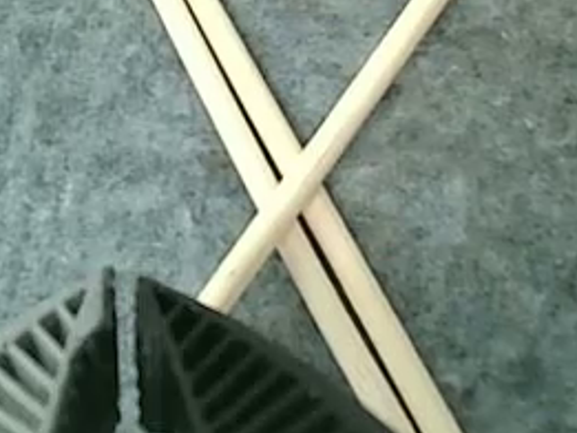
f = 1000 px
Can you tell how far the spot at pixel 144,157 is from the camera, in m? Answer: 0.18 m, roughly.
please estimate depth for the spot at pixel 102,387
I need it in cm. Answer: 12 cm, roughly.
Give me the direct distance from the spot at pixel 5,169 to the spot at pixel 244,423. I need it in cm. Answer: Straight line: 10 cm.
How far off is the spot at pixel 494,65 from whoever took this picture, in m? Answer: Somewhere near 0.19 m.
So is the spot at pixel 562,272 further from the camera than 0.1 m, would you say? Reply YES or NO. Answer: YES
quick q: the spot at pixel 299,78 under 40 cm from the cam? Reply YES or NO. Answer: YES
